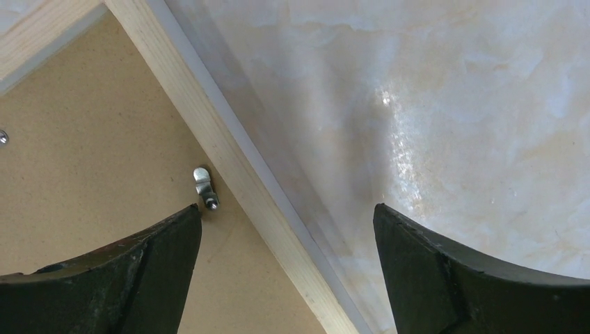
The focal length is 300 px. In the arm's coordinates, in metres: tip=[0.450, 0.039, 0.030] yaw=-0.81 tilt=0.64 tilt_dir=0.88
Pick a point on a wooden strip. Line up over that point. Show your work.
Wooden strip: at (283, 236)
Where the gripper would land: (287, 210)
Error right in the image: about -0.001 m
Error up in the image: about -0.011 m
Image right, in the arm's axes = (cos(yaw), sin(yaw)) = (cos(-0.81), sin(-0.81)) = (0.689, -0.724)
Image up, in the arm's axes = (-sin(yaw), cos(yaw)) = (0.724, 0.689)
Move = error right * image right + error up * image up = -0.001 * (0.689, -0.724) + (-0.011) * (0.724, 0.689) = (-0.009, -0.007) m
Goal = tip + move = (0.450, 0.039) + (-0.009, -0.007) = (0.441, 0.032) m
Length of the move = sqrt((-0.009)^2 + (-0.007)^2) = 0.011 m
Already lined up (within 0.02 m)? 0.011 < 0.02, so yes
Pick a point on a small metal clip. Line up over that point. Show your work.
Small metal clip: at (203, 187)
Where the gripper would land: (287, 210)
Error right in the image: about -0.042 m
Error up in the image: about 0.010 m
Image right, in the arm's axes = (cos(yaw), sin(yaw)) = (cos(-0.81), sin(-0.81)) = (0.689, -0.724)
Image up, in the arm's axes = (-sin(yaw), cos(yaw)) = (0.724, 0.689)
Move = error right * image right + error up * image up = -0.042 * (0.689, -0.724) + 0.010 * (0.724, 0.689) = (-0.022, 0.037) m
Goal = tip + move = (0.450, 0.039) + (-0.022, 0.037) = (0.428, 0.076) m
Length of the move = sqrt((-0.022)^2 + 0.037^2) = 0.043 m
Already lined up (within 0.02 m)? 0.043 >= 0.02, so no
